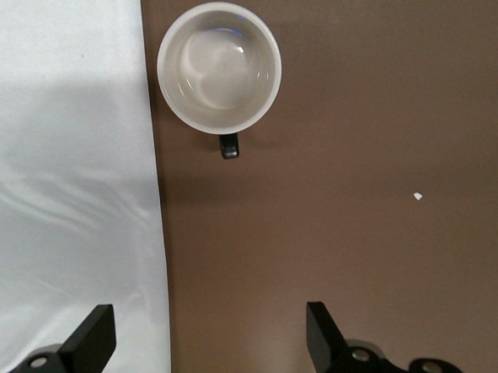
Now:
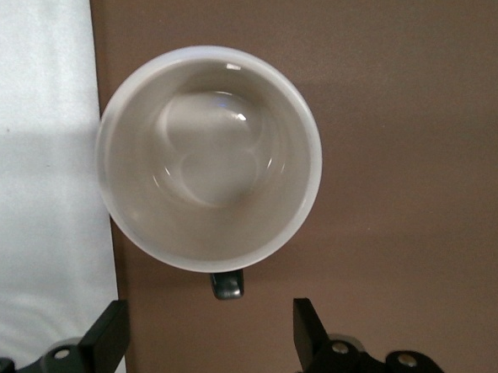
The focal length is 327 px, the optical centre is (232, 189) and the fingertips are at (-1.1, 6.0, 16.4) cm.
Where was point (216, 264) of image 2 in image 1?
[222, 129]
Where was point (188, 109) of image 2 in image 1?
[202, 41]
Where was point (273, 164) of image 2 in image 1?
[259, 79]
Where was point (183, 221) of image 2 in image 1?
[202, 114]
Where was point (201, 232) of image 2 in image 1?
[214, 118]
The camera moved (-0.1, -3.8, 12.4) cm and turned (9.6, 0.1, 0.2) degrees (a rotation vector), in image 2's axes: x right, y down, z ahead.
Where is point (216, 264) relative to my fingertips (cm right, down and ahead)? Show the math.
Same point in image 1: (222, 129)
Lens distortion: small
With the camera's turn undone = (222, 129) rotated by (-9.6, -0.1, -0.2) degrees = (221, 184)
Parallax in y = 184 − 264 = -80 px
Pixels from centre = 184 − 189 = -5 px
Depth = (focal length × move down − pixels from centre × move ahead) ÷ parallax = (327 × (-3.8) − (-5) × 12.4) ÷ (-80) = (-1242.6 − (-62)) ÷ (-80) = -1180.6 ÷ (-80) = 14.8 cm
Right of the camera = (x − centre x) × depth ÷ focal length = (216 − 232) × 14.8 ÷ 327 = -0.7 cm
Down from the camera = (y − centre y) × depth ÷ focal length = (264 − 189) × 14.8 ÷ 327 = 3.4 cm
From the fingertips = (right, down, depth) − fingertips = (-0.7, 3.4, 14.8) − (-1.1, 6.0, 16.4) = (0.4, -2.6, -1.6) cm
Would closing now pinch that exact spot? no
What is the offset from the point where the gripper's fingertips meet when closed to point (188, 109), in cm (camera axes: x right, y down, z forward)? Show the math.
Same point in image 1: (202, 41)
Lens distortion: small
With the camera's turn undone = (202, 41) rotated by (-9.6, -0.1, -0.2) degrees = (203, 103)
Parallax in x = 203 − 188 = 15 px
Pixels from centre = 203 − 232 = -29 px
Depth = (focal length × move right − pixels from centre × move ahead) ÷ parallax = (327 × (-0.1) − (-29) × 12.4) ÷ 15 = (-32.7 − (-359.6)) ÷ 15 = 326.9 ÷ 15 = 21.8 cm
Right of the camera = (x − centre x) × depth ÷ focal length = (188 − 232) × 21.8 ÷ 327 = -2.9 cm
Down from the camera = (y − centre y) × depth ÷ focal length = (109 − 189) × 21.8 ÷ 327 = -5.3 cm
From the fingertips = (right, down, depth) − fingertips = (-2.9, -5.3, 21.8) − (-1.1, 6.0, 16.4) = (-1.8, -11.3, 5.4) cm
Would closing now pinch that exact spot? no
